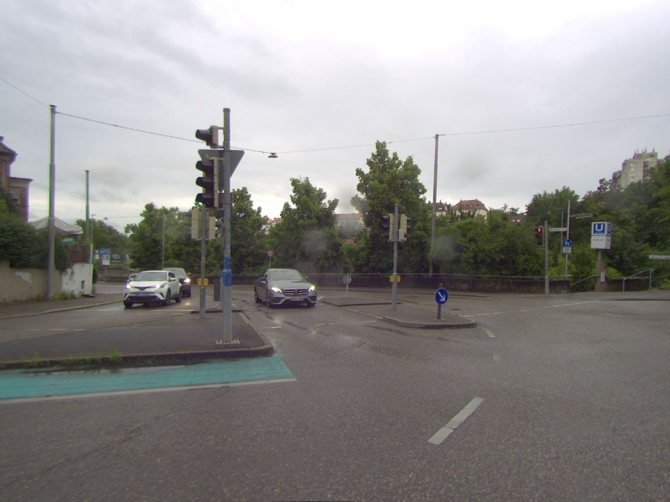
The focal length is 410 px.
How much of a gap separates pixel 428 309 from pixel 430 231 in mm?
14850

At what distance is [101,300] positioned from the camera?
1869cm

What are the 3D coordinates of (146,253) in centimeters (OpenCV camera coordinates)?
(-2483, 35, 5338)

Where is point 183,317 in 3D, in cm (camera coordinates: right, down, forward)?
(-420, 177, 1125)

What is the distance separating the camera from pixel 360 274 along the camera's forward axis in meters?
30.0

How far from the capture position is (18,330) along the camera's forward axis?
895cm

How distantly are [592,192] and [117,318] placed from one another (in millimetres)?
84360

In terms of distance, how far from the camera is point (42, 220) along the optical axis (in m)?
22.2

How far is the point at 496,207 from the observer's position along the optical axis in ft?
81.9

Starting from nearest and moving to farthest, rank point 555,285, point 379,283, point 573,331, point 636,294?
point 573,331
point 636,294
point 555,285
point 379,283

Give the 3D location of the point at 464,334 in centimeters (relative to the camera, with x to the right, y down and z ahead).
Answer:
(260, 163, 844)

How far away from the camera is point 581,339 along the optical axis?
7.88 meters

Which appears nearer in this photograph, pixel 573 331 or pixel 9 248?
pixel 573 331

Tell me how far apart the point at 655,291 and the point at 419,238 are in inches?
505

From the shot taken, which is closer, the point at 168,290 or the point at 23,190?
the point at 168,290

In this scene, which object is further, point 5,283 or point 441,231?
point 441,231

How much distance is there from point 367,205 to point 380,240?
395 centimetres

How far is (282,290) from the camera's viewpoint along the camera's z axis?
15131 millimetres

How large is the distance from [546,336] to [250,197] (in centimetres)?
3850

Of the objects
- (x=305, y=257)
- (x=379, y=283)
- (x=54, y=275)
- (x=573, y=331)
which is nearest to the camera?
(x=573, y=331)

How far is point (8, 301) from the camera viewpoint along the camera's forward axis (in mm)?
16146

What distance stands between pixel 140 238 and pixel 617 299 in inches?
2021

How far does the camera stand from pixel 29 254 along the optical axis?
1766 cm
